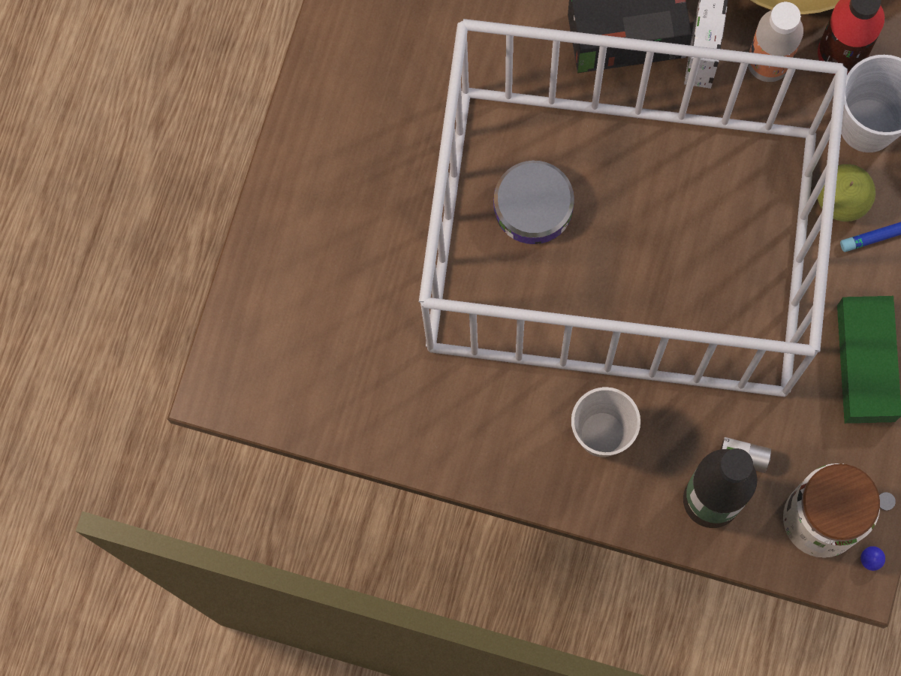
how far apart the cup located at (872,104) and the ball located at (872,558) ~0.49 m
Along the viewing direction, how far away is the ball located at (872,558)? ~2.13 m
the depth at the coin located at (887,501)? ~2.17 m
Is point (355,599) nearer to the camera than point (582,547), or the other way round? Point (355,599)
